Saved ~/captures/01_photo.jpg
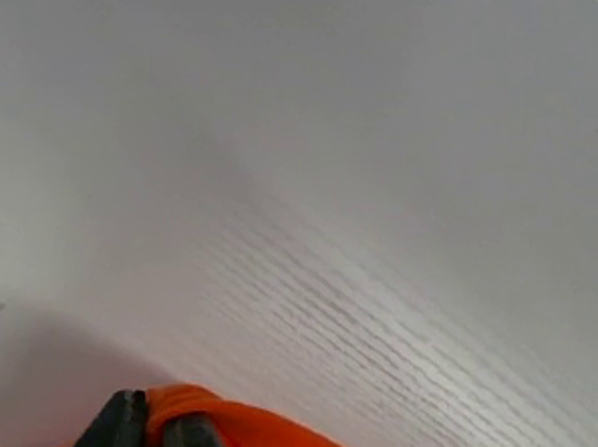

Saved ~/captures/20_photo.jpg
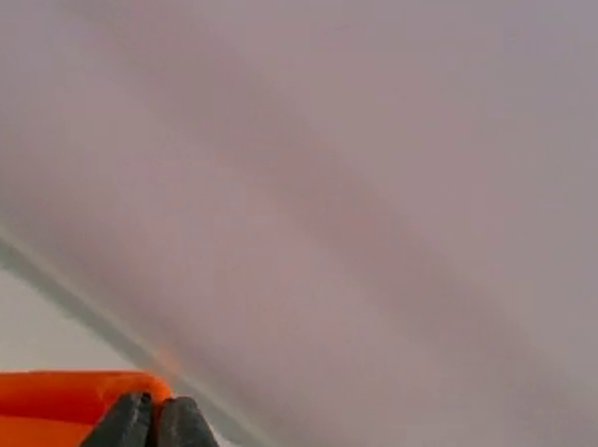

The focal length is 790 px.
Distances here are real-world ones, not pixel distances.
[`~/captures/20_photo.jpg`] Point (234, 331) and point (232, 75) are 10.4 in apart.
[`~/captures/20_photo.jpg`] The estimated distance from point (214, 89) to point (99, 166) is 5.0 in.
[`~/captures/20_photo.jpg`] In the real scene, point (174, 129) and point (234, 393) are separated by 12.2 in, point to point.
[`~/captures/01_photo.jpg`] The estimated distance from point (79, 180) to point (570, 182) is 6.4 in.
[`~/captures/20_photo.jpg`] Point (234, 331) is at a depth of 29.2 in.
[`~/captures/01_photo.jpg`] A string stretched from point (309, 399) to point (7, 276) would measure 4.1 in.
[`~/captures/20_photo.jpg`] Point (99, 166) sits 25.5 in from the camera.
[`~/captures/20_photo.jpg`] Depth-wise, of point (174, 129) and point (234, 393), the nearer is point (174, 129).
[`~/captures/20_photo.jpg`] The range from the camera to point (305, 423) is 31.9 in.
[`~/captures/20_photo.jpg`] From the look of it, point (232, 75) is 22.8 in from the camera.
